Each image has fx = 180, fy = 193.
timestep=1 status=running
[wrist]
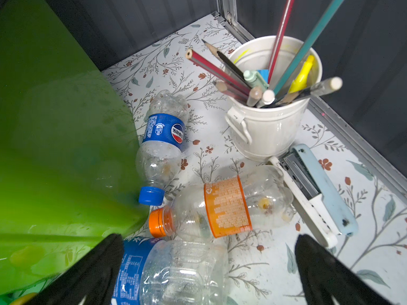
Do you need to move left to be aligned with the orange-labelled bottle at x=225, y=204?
no
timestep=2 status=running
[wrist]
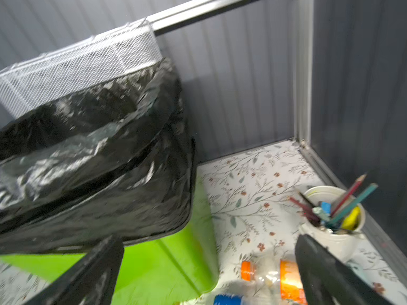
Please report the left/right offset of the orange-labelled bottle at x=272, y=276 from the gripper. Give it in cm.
right: 12.3
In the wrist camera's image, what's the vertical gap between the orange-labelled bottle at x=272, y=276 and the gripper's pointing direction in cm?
down: 28.1
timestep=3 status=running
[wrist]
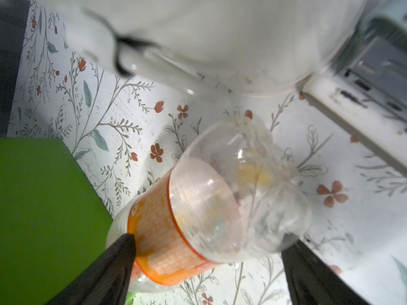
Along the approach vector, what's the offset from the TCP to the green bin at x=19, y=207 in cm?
6.0
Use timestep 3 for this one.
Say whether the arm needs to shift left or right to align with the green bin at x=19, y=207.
left
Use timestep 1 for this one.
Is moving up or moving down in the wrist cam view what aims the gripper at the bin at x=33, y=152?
up
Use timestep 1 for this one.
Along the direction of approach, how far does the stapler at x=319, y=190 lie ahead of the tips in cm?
9.1
